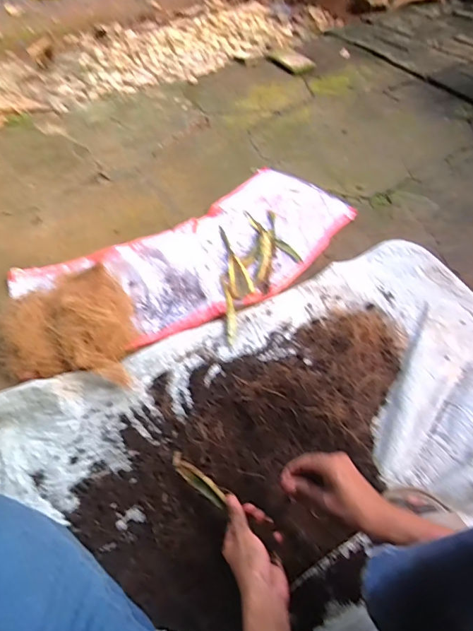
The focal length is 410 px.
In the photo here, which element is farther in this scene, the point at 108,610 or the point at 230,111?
the point at 230,111

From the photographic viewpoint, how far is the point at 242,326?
0.802 m

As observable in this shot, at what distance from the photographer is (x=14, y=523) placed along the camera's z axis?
1.811ft

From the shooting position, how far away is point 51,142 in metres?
1.362

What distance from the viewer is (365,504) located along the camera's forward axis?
454 mm

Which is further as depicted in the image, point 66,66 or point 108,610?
point 66,66

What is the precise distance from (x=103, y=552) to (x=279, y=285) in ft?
1.826

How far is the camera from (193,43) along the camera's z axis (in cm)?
191.0

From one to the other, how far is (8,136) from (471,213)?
149.8 cm

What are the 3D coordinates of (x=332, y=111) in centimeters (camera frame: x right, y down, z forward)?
(33.4, -70.5, 140.5)

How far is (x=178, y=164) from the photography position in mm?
1230

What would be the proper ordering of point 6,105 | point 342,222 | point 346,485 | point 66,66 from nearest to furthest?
point 346,485 → point 342,222 → point 6,105 → point 66,66

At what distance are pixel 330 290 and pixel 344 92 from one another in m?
1.028

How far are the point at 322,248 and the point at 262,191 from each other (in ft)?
0.826

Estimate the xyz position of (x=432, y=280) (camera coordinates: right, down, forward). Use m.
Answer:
(0.403, -0.072, 0.854)

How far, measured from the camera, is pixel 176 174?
119.8 centimetres

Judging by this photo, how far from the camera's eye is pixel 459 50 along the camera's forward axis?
1687mm

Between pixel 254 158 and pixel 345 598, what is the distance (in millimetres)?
1071

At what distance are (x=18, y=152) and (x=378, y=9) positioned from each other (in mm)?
2012

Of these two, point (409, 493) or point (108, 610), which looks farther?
point (409, 493)

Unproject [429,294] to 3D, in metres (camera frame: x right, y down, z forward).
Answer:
(0.386, -0.043, 0.830)

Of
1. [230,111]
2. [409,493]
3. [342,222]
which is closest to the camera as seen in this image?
[409,493]

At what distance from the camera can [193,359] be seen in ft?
2.511
